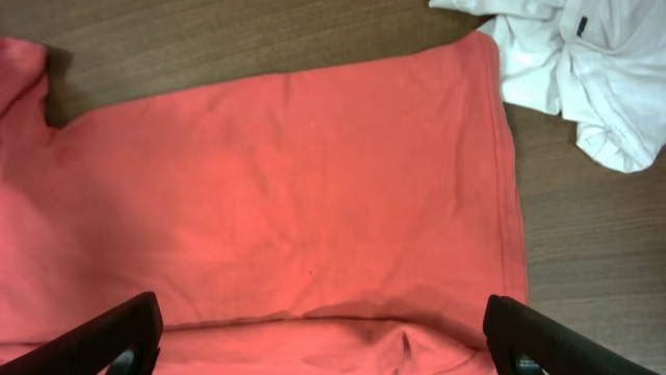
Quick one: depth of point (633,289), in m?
0.242 m

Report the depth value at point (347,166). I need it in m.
0.280 m

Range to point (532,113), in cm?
25.9 cm

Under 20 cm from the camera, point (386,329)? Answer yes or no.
No

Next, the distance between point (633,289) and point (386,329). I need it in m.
0.181 m

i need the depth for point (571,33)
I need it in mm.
241 mm

